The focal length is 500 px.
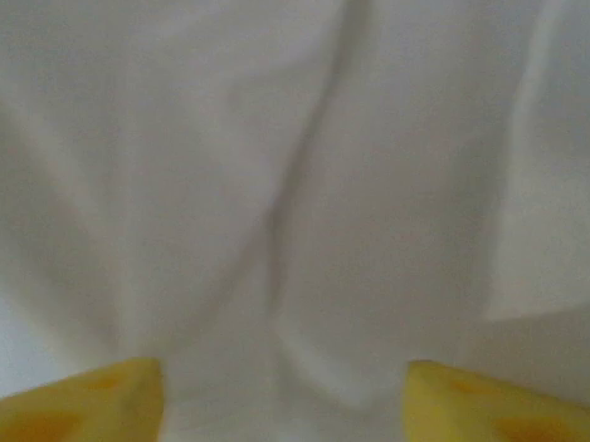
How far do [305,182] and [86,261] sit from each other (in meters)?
0.101

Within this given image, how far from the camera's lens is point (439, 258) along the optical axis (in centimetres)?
13.4

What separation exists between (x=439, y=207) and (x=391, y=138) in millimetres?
23

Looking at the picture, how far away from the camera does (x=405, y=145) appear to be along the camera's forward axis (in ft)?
0.438

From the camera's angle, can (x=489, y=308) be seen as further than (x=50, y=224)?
No

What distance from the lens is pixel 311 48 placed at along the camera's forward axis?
0.463 ft

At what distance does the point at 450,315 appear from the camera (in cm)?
13.4

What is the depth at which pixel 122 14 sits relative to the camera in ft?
0.553

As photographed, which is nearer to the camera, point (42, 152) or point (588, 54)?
point (588, 54)

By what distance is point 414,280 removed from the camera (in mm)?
137

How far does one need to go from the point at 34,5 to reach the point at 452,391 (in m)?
0.200

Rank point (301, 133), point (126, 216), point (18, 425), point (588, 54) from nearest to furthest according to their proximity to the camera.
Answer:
point (18, 425), point (588, 54), point (301, 133), point (126, 216)

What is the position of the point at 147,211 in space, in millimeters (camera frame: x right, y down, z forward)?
(-53, -3, 176)

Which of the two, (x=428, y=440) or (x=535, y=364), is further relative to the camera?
(x=535, y=364)

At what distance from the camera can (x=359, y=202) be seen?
0.463 ft

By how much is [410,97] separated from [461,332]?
2.52 inches

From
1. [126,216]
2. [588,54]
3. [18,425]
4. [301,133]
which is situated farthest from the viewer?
[126,216]

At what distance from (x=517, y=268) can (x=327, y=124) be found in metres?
0.063

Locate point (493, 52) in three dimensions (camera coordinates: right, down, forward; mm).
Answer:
(49, -42, 121)

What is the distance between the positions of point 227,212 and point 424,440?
0.097 metres

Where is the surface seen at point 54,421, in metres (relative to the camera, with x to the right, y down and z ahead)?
(-0.036, 0.030, 0.072)

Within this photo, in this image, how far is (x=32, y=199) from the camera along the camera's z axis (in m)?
0.202

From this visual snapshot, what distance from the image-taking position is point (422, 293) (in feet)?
0.449
